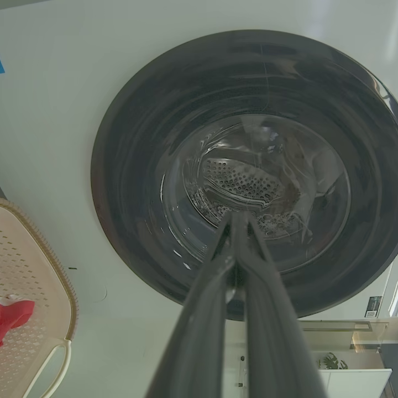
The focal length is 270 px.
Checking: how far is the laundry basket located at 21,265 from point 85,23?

37.7 centimetres

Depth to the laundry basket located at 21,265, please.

46.5 centimetres

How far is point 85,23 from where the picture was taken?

36.8 centimetres

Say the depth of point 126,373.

103.0 centimetres

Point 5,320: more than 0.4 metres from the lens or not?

yes

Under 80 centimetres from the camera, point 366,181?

yes

